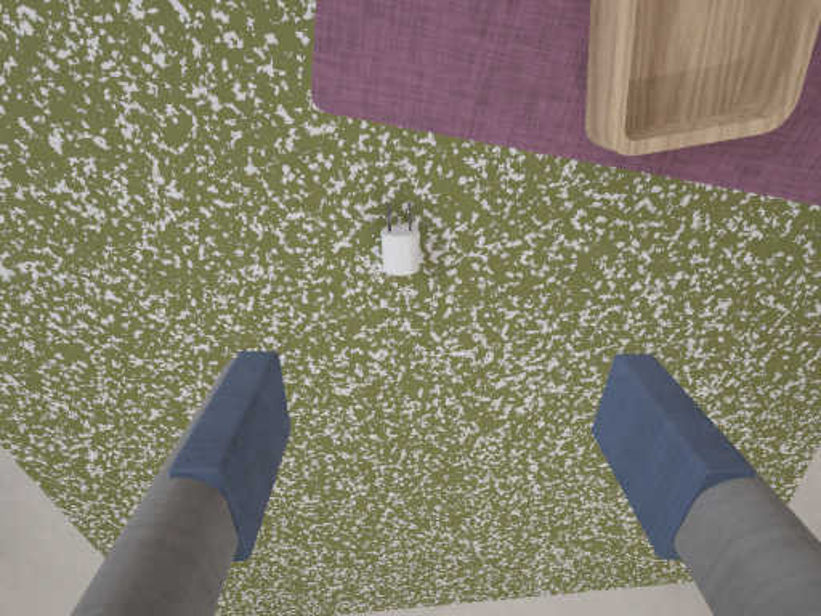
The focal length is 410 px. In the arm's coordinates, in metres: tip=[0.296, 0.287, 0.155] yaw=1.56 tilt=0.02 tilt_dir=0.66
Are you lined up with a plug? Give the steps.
Plug: at (400, 247)
Going straight down, the gripper lands at: (416, 191)
Offset right in the image ~ -0.010 m
Offset up in the image ~ -0.029 m
Image right, in the arm's axes = (cos(yaw), sin(yaw)) = (cos(1.56), sin(1.56)) = (0.011, 1.000)
Image up, in the arm's axes = (-sin(yaw), cos(yaw)) = (-1.000, 0.011)
Move = offset right * image right + offset up * image up = -0.010 * (0.011, 1.000) + (-0.029) * (-1.000, 0.011) = (0.029, -0.010) m
New position = tip + move = (0.296, 0.287) + (0.029, -0.010) = (0.325, 0.277) m
Length of the move = sqrt(0.029**2 + (-0.010)**2) = 0.031 m
Lined up (within 0.02 m)? 0.031 >= 0.02, so no
